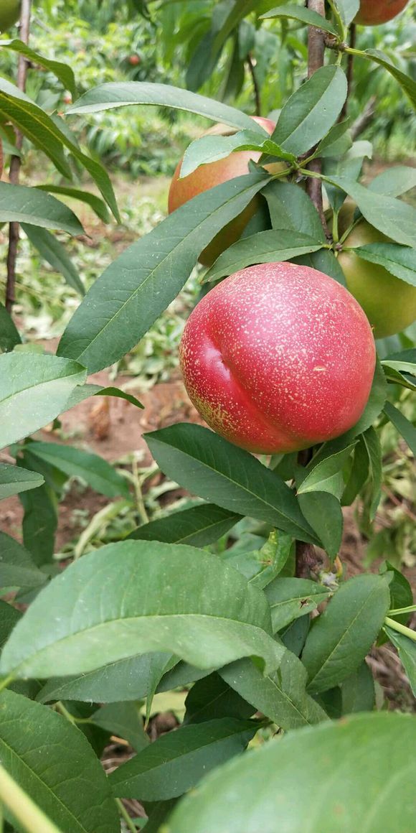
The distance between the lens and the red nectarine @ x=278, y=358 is 31.3 cm.
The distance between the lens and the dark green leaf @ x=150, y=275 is 35.4 cm.
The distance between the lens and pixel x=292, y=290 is 32.1 cm.
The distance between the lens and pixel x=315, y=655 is 33.7 cm.
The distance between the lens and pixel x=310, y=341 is 31.3 cm.
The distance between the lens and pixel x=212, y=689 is 35.3 cm.
